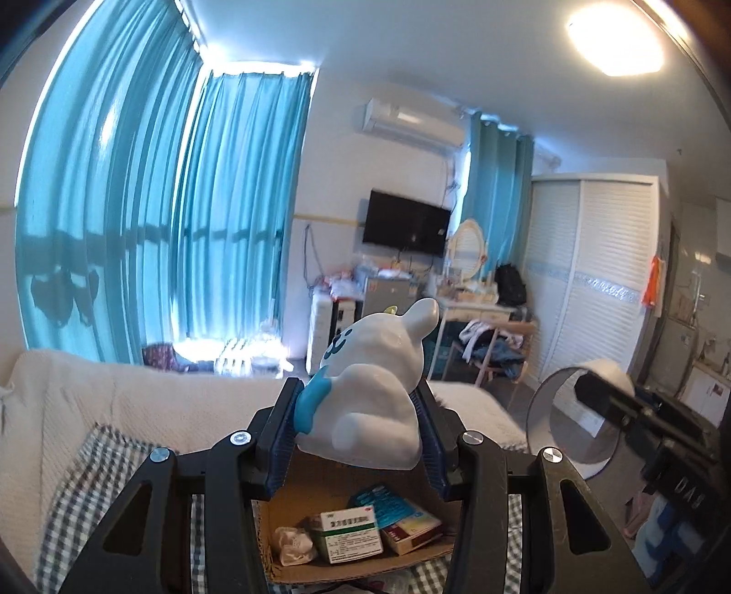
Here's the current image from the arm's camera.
Give me the range from the camera to the spot at <137, 398>. [m] Answer: 0.45 meters
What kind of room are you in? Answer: a bedroom or studio apartment
Distance of the point at <578, 267> from the lens? [m] Answer: 1.81 meters
Judging from the image, how far is the spot at <567, 416> from the spot at <137, 398>? [m] Answer: 2.73 meters
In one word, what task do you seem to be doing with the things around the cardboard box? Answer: packing
I'd like the distance from the camera to the spot at <312, 402>. [m] Answer: 0.08 meters
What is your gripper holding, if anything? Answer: It is holding a white toy figure with blue markings.
